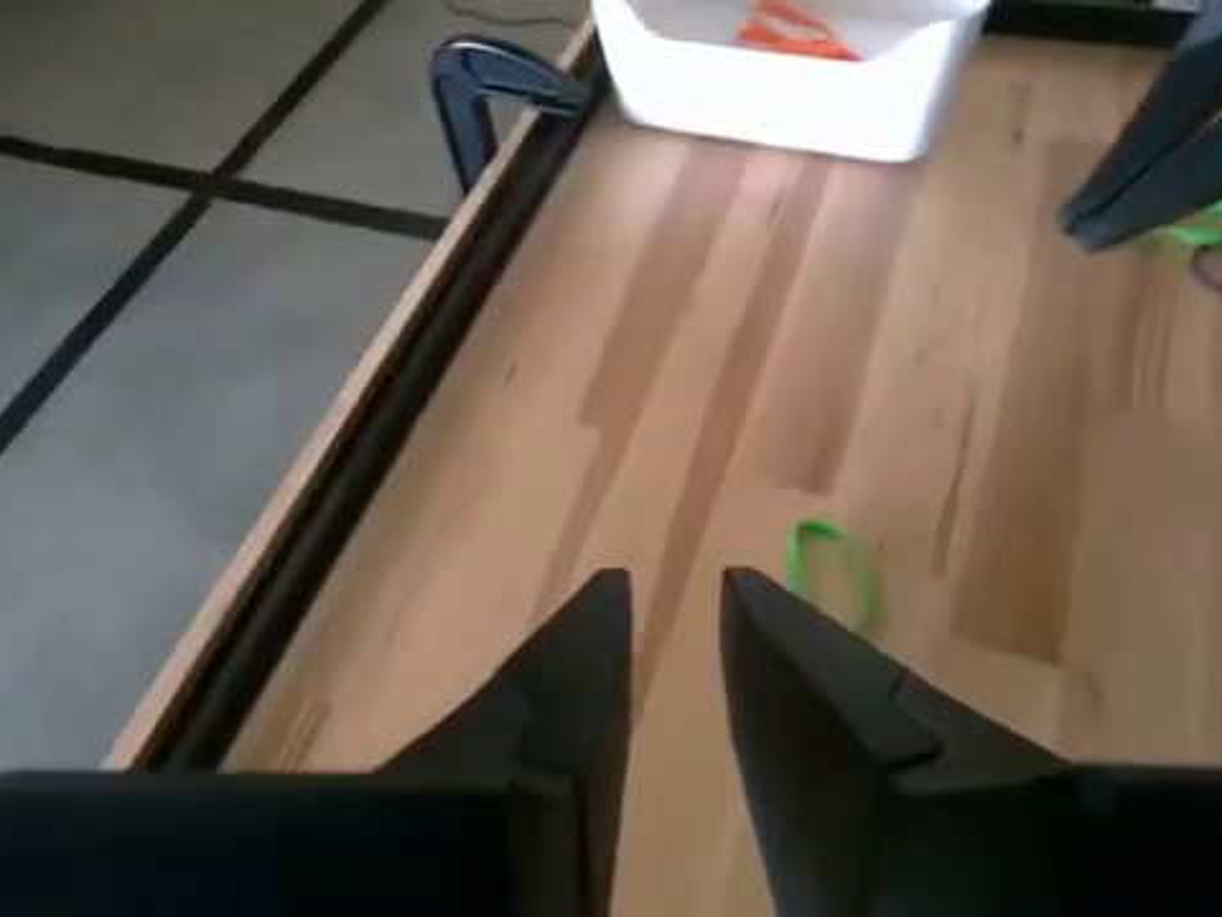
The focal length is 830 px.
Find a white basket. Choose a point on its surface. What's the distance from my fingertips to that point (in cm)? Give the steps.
Where the fingertips would meet: pixel (685, 609), depth ≈ 11.0 cm
White basket: pixel (714, 87), depth ≈ 42.3 cm
Ahead = object depth − fingertip depth = 42.3 − 11.0 = 31.3 cm
Right of the fingertips ≈ 4.4 cm
Down from the fingertips ≈ -21.3 cm
Distance = √(ahead² + right² + down²) = √(31.3² + 4.4² + (-21.3)²) = 38.1 cm
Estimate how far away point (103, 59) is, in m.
2.258
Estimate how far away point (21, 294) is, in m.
1.761
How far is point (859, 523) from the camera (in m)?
0.323
